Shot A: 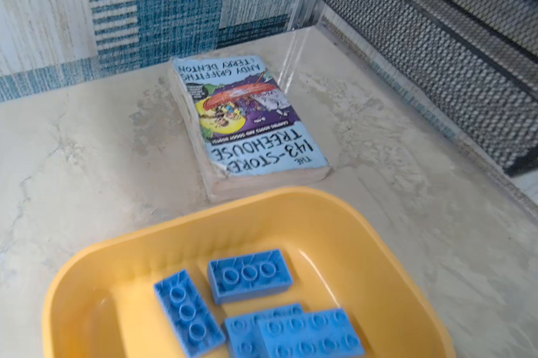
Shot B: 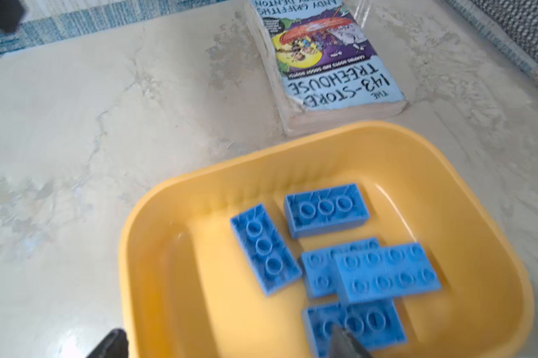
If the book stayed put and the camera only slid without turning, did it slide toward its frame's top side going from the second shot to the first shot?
yes
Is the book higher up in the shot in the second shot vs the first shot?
yes
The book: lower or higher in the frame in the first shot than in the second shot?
lower
